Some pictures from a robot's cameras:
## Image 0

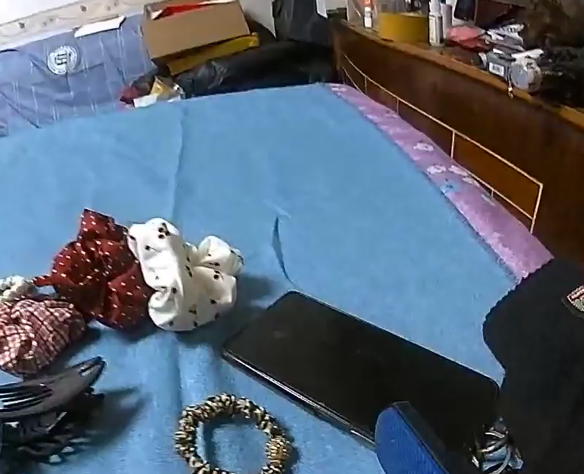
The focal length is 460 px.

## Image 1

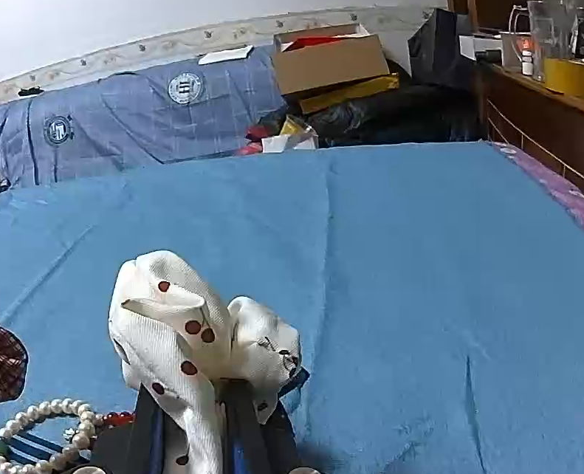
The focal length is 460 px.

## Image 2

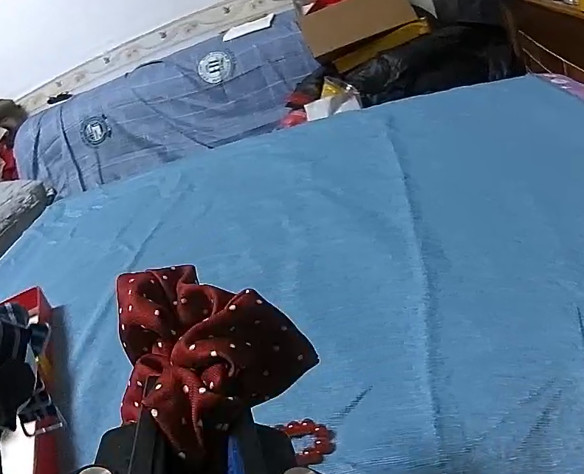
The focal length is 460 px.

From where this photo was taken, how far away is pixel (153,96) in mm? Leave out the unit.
1663
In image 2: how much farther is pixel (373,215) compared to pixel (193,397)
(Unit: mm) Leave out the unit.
298
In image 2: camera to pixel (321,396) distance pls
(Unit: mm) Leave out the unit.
245
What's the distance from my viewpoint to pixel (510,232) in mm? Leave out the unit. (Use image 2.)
319
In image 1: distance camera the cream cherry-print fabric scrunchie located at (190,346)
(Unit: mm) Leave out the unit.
107
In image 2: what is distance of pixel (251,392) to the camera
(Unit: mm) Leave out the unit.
110
